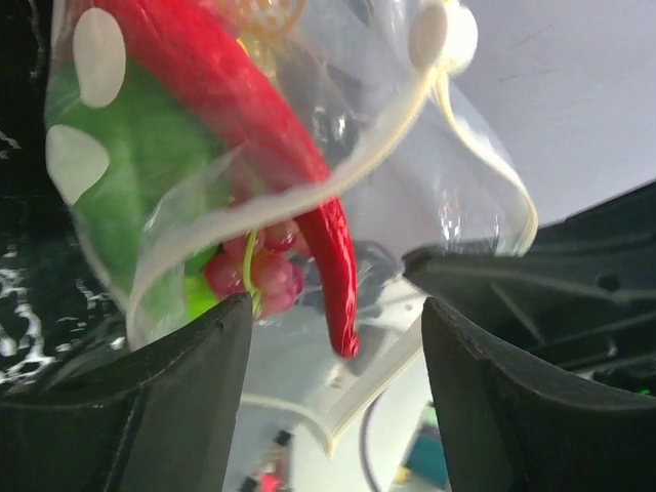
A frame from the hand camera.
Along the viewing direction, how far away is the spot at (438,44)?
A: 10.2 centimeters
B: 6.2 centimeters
A: 10.2 centimeters
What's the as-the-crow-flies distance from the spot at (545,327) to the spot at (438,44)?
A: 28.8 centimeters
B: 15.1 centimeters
B: 15.1 centimeters
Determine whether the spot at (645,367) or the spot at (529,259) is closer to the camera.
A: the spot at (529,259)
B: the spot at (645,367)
A: the spot at (529,259)
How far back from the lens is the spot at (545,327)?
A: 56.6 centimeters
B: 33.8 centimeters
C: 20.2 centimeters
C: 20.2 centimeters
